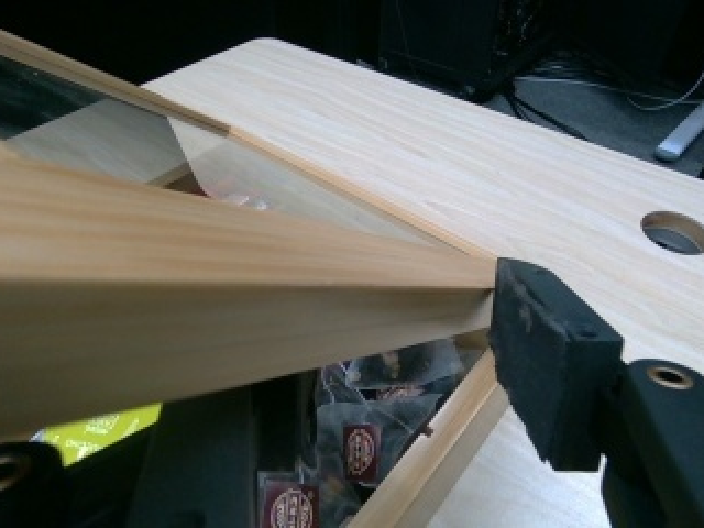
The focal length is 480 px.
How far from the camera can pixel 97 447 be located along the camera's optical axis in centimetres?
17.0

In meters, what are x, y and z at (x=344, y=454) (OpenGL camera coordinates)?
(-0.003, -0.074, -0.185)

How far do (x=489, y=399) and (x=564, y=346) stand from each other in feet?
0.433

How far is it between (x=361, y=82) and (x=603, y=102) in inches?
64.18

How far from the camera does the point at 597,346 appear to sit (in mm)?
68

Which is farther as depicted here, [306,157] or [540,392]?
[306,157]

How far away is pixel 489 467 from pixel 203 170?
0.776 ft

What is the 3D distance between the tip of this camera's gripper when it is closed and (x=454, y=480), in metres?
0.151

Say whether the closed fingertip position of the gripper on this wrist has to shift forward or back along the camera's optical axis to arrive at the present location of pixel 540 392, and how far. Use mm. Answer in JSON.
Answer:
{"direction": "back", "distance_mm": 34}

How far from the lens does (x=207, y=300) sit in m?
0.051

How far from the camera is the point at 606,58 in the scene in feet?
5.642

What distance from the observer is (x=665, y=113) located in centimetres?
173.3

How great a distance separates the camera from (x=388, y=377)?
21.3cm

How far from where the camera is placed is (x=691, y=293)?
312 millimetres

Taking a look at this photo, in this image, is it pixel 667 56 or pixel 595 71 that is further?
pixel 595 71

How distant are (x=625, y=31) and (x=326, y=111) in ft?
5.173

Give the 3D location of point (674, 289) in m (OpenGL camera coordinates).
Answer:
(0.219, -0.017, -0.316)

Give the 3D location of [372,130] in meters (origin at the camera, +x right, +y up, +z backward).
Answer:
(0.021, 0.131, -0.469)

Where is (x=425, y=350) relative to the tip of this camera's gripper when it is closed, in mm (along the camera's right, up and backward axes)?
(21, -33, -102)

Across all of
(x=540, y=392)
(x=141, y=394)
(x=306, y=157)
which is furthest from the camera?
(x=306, y=157)

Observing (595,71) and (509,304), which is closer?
(509,304)

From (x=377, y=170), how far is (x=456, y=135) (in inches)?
3.83

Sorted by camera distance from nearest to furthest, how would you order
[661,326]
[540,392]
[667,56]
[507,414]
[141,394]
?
[141,394] < [540,392] < [507,414] < [661,326] < [667,56]

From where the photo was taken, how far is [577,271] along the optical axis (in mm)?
331

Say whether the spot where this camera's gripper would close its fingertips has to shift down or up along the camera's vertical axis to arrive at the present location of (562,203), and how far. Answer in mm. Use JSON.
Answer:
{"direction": "up", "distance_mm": 56}

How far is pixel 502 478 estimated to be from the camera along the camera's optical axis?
0.767ft

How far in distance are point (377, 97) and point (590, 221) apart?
0.264 m
